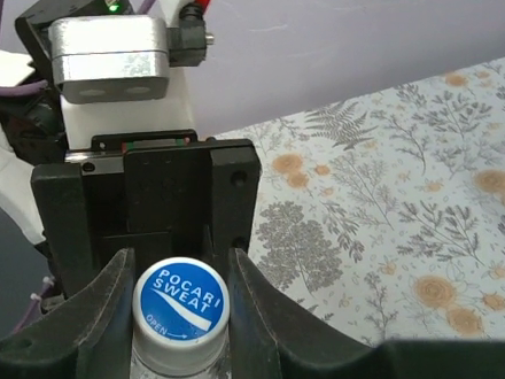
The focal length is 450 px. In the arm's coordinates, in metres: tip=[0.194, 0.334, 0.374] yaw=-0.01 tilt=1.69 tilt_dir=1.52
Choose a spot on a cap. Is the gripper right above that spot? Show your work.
Cap: pixel (181, 296)
Spot straight below the gripper: below the picture
Gap right in the picture ≈ 0.001 m
Gap up in the picture ≈ -0.020 m (measured in the arm's xy plane; from this camera angle, the point appears above the landing spot)
Picture right, in the arm's axes = (cos(yaw), sin(yaw)) = (cos(-0.01), sin(-0.01)) = (1.000, -0.010)
Picture up, in the arm's axes = (-sin(yaw), cos(yaw)) = (0.010, 1.000)
Move = gap right * picture right + gap up * picture up = 0.001 * (1.000, -0.010) + (-0.020) * (0.010, 1.000) = (0.001, -0.020) m
Goal = tip + move = (0.194, 0.334) + (0.001, -0.020) = (0.195, 0.314) m
Length of the move = sqrt(0.001^2 + (-0.020)^2) = 0.02002 m
Lined up (within 0.02 m)? 0.02002 >= 0.02, so no
